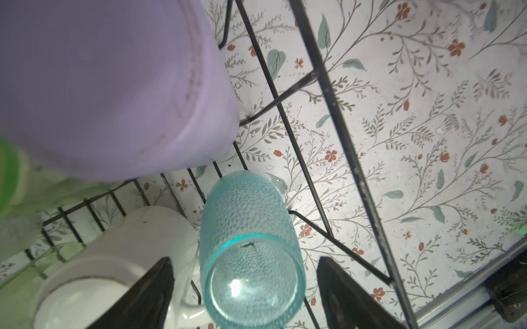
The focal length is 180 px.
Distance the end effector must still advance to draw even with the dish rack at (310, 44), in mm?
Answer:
37 millimeters
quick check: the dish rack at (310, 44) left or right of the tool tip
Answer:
Right
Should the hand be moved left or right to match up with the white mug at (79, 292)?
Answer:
Left
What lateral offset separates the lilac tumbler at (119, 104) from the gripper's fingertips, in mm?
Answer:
33 millimeters to the left
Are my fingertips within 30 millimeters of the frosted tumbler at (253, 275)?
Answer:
Yes
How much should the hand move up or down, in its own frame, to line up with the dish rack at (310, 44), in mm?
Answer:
96 millimeters up
